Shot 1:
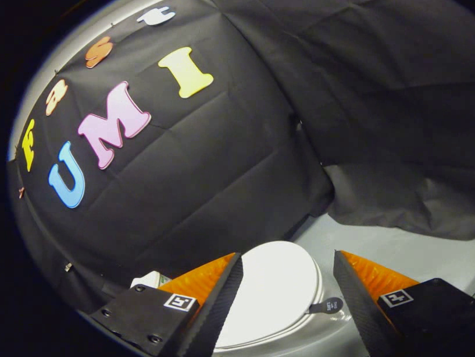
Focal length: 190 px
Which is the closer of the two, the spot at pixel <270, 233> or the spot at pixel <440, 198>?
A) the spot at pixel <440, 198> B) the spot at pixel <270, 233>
A) the spot at pixel <440, 198>
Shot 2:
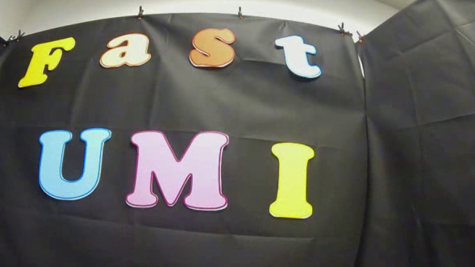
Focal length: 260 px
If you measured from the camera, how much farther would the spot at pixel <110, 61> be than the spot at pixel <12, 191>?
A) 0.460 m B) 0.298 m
B) 0.298 m
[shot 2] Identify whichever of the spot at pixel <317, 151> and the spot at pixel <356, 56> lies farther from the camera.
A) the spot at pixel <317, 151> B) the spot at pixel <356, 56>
B) the spot at pixel <356, 56>
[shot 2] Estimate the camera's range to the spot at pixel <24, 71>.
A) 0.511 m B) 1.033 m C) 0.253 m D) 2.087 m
B) 1.033 m
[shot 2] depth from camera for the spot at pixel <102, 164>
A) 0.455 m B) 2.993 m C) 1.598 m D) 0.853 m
D) 0.853 m
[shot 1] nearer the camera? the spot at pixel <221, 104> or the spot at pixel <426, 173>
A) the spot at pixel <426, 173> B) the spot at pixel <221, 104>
A) the spot at pixel <426, 173>
